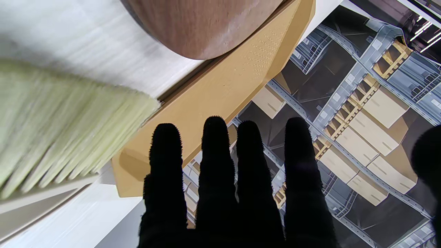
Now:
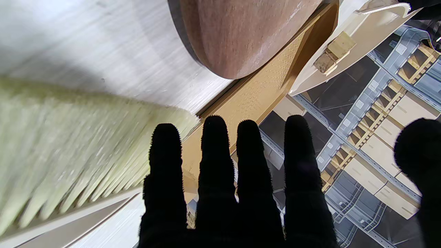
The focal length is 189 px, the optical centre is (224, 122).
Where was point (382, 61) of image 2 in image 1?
[359, 55]
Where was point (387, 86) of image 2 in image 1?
[362, 80]
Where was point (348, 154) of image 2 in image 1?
[324, 145]
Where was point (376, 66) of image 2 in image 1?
[353, 60]
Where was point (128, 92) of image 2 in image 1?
[57, 63]
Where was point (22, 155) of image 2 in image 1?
out of view
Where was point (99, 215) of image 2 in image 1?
[39, 207]
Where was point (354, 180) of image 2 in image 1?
[328, 170]
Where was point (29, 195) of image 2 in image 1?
out of view
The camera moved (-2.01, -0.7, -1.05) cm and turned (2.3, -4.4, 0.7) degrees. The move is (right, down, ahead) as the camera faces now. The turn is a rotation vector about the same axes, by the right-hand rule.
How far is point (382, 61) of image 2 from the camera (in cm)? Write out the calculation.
Same point in image 1: (359, 55)
Lens distortion: small
With the camera's turn undone = (359, 55) rotated by (-2.3, 4.4, -0.7) degrees = (379, 58)
Disparity in x = 379 - 382 = -3 px, too small to triangulate
Depth ≈ 62.5 cm
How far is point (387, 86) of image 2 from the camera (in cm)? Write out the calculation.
Same point in image 1: (362, 80)
Lens distortion: small
With the camera's turn undone = (362, 80) rotated by (-2.3, 4.4, -0.7) degrees = (384, 84)
Disparity in x = 384 - 387 = -3 px, too small to triangulate
Depth ≈ 61.2 cm
